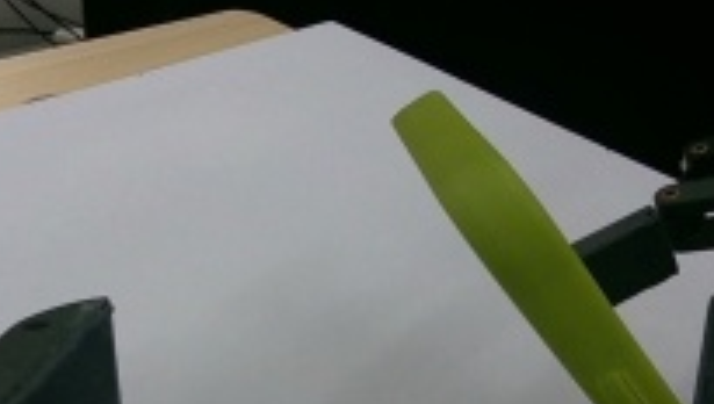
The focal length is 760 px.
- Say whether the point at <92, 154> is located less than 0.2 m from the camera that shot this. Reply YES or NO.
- NO.
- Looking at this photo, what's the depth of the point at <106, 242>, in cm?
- 34.4 cm or so.
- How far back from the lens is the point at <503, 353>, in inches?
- Around 13.1 in.
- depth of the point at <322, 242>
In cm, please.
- It's 37.7 cm away.
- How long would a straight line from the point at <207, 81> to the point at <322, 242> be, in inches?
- Straight line: 7.2 in.
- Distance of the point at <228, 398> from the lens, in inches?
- I'd say 10.9 in.
